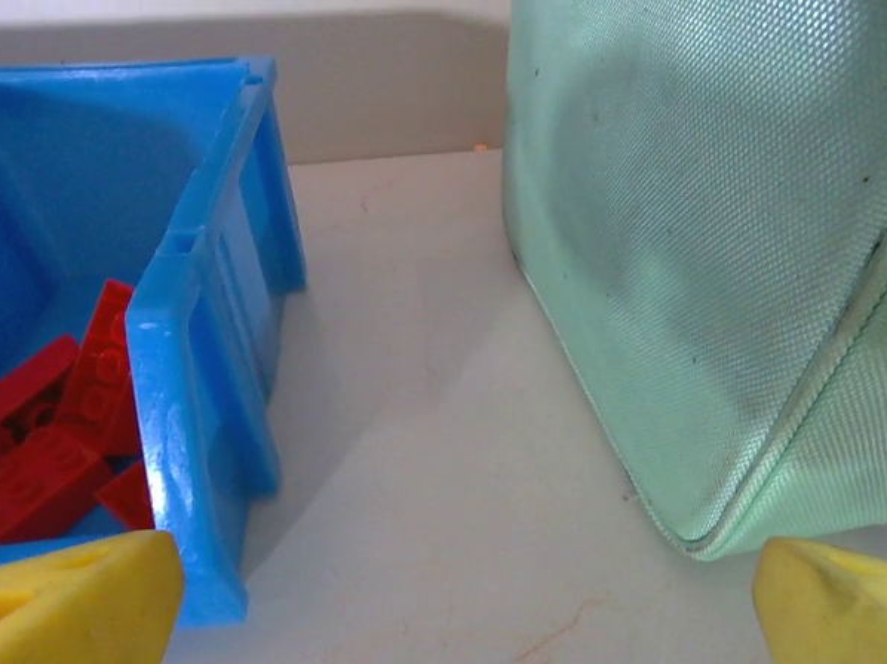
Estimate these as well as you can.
Quick sanity check: is the red lego seen at (97,406) closer than 7.9 cm to the end effector tips? -> No
From where this photo was taken, how far away is the small red studded plastic brick seen at (43,485), in centimetres? Round it. Reply in plain English. -> 21 cm, roughly.
Is the small red studded plastic brick seen at (43,485) leftward or rightward of the gripper? Reply in plain English. -> Left.
